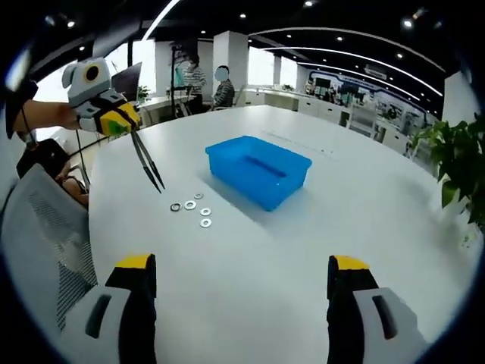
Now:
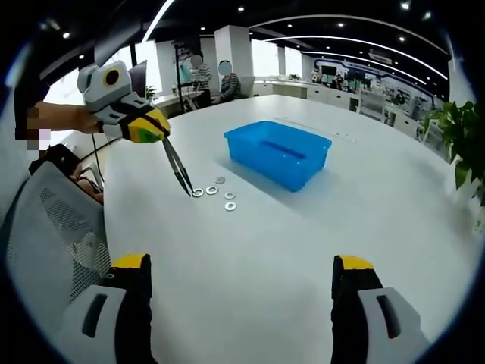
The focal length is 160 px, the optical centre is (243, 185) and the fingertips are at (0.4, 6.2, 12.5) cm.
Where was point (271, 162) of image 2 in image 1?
[248, 181]
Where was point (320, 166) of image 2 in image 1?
[298, 185]
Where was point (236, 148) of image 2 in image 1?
[216, 164]
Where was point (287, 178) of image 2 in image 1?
[263, 197]
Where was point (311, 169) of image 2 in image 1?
[289, 188]
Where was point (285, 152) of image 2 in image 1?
[265, 170]
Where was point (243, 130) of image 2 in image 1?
[225, 145]
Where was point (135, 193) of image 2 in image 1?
[118, 200]
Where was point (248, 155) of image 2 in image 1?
[228, 173]
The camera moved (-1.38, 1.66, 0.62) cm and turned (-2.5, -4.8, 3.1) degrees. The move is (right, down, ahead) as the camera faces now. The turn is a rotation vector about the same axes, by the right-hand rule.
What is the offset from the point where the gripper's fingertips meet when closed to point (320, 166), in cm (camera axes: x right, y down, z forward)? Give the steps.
Same point in image 1: (298, 185)
Lens distortion: small
With the camera's turn undone = (298, 185) rotated by (2.5, 4.8, -3.1) degrees = (313, 174)
Shift in y = 174 - 166 = 8 px, too small to triangulate
Estimated depth ~ 25.9 cm
Right of the camera ~ 13.6 cm
Down from the camera ~ -3.3 cm
Offset = (right, down, depth) - fingertips = (13.6, -3.3, 25.9) - (0.4, 6.2, 12.5) = (13.2, -9.5, 13.4) cm
Would the fingertips close on that exact spot? no
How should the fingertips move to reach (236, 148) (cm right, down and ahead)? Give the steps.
Same point in image 1: (216, 164)
Lens distortion: small
With the camera's turn undone = (216, 164) rotated by (2.5, 4.8, -3.1) degrees = (228, 158)
Shift in y = 158 - 148 = 10 px
Pixels from centre = 158 - 185 = -27 px
Depth = (focal length * move down - pixels from centre * move ahead) / shift = (160 * 1.66 - (-27) * 0.62) / 10 = (265.6 - (-16.74)) / 10 = 282.34 / 10 = 28.2 cm
Right of the camera ~ -1.3 cm
Down from the camera ~ -6.7 cm
Offset = (right, down, depth) - fingertips = (-1.3, -6.7, 28.2) - (0.4, 6.2, 12.5) = (-1.7, -12.9, 15.7) cm
Would the fingertips close on that exact spot? no
